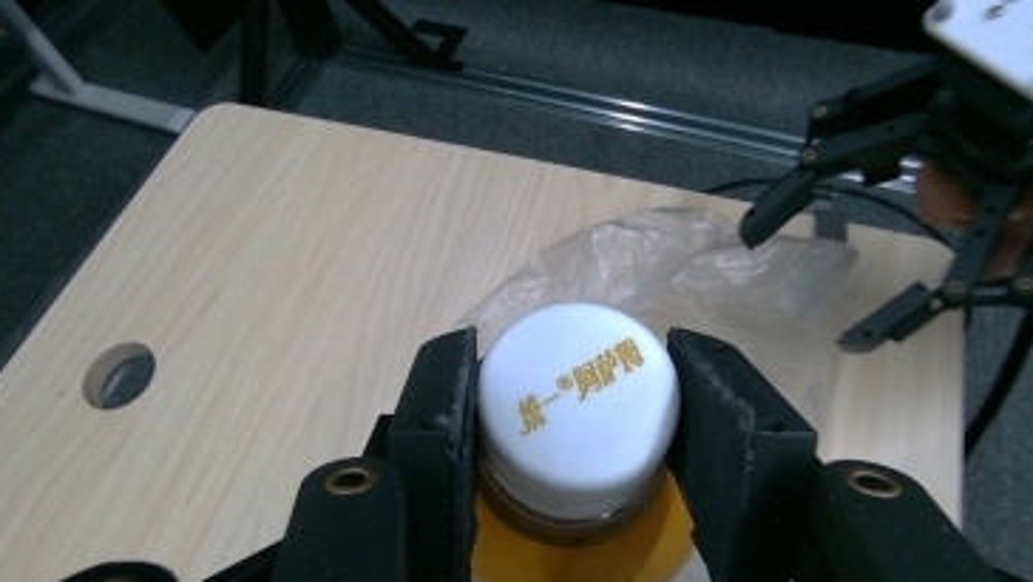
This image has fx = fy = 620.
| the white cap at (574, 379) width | 2.9 centimetres |
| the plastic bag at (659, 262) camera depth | 35.0 centimetres |
